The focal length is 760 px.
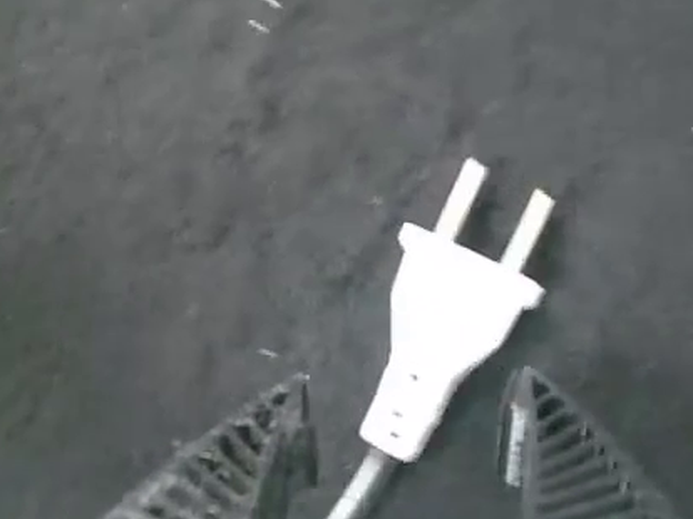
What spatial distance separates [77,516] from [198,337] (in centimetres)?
4.4

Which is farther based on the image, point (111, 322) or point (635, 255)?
point (111, 322)

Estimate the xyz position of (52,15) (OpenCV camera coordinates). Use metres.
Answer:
(-0.061, -0.050, 0.164)

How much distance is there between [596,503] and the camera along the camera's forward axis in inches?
3.71

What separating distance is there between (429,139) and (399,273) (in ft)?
0.086

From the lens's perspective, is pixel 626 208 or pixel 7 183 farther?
pixel 7 183

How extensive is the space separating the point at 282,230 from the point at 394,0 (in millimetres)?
49

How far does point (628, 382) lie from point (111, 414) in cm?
10.0

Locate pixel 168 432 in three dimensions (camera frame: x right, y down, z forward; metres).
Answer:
(-0.035, 0.034, 0.151)

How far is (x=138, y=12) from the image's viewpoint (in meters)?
0.160

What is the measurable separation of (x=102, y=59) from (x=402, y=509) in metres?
0.108

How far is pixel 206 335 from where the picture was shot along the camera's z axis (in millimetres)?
151

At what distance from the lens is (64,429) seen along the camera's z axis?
0.156m

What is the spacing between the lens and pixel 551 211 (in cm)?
13.9

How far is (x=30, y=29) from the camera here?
16.5 centimetres

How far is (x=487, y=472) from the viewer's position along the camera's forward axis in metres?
0.137

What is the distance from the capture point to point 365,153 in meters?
0.148

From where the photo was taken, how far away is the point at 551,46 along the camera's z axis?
14.2 centimetres

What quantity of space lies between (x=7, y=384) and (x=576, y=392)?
0.114 metres

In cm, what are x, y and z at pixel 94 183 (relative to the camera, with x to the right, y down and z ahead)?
(-5.1, -1.5, 15.9)

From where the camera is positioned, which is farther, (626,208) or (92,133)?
(92,133)
